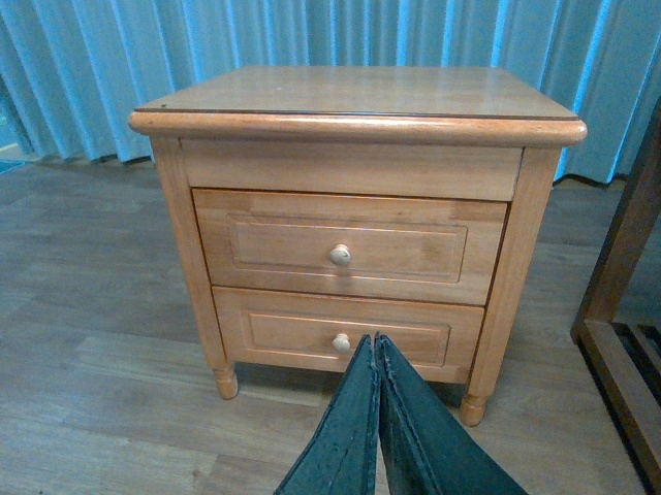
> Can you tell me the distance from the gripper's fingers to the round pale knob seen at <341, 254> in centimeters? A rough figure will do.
40 cm.
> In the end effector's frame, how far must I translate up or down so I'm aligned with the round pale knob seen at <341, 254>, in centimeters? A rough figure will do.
18 cm down.
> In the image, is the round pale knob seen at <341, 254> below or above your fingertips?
Above.
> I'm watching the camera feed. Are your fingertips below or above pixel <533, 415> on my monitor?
Above.
